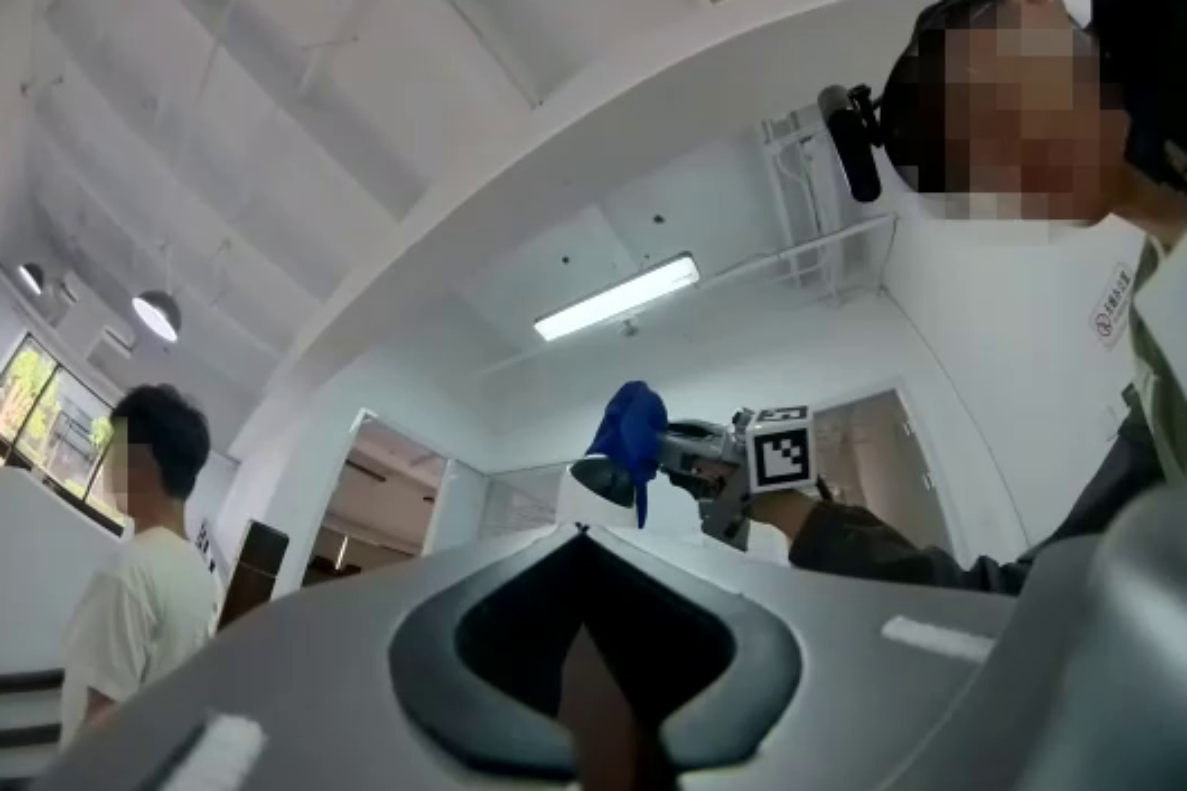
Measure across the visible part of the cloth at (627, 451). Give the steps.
Actual span ~ 7.7 cm
Opposite edges: (592, 443), (659, 458)
Apparent span = sqrt((659 - 592)**2 + (458 - 443)**2) = 69 px
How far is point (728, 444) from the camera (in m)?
0.339
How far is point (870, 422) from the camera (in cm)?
210.7
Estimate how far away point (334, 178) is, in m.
1.940
